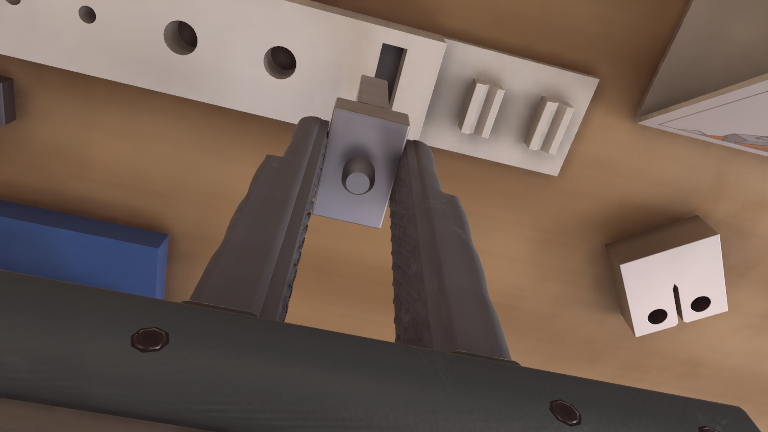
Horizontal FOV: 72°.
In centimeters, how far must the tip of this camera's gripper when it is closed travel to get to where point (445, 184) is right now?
13.2

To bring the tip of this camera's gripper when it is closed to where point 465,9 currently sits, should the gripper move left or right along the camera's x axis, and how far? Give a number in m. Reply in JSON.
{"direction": "right", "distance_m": 0.052}

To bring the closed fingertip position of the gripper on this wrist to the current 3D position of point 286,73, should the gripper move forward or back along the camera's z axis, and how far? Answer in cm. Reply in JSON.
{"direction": "forward", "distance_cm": 7.9}

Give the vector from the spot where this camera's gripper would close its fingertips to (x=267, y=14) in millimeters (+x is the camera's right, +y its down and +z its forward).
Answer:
(-48, -76, 53)

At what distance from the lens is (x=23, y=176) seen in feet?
1.068

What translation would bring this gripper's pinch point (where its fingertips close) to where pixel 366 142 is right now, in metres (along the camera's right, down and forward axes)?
(0.003, -0.004, -0.015)

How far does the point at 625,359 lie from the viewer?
39.8 centimetres

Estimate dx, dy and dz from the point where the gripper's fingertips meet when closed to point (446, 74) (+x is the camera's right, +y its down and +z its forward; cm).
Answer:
(4.3, -5.5, 8.3)

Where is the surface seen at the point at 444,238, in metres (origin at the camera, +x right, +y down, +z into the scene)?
(0.016, 0.006, 0.137)

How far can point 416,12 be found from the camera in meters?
0.283

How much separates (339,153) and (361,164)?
11 mm

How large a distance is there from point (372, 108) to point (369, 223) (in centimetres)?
4.4

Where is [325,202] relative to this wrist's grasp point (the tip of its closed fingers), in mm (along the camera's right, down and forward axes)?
(-13, 18, -4)

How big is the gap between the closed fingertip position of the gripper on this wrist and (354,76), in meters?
0.084

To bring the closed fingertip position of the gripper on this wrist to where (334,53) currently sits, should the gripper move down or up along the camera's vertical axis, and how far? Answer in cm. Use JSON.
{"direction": "up", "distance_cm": 6.0}

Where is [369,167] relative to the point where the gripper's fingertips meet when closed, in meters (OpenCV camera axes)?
(0.004, 0.005, -0.017)

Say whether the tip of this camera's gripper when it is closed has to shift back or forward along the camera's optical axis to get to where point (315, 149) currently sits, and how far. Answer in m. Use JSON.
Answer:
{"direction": "back", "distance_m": 0.036}

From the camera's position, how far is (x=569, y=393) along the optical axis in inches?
3.16

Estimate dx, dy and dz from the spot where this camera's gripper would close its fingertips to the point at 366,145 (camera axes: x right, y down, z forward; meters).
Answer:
(0.003, -0.003, -0.015)
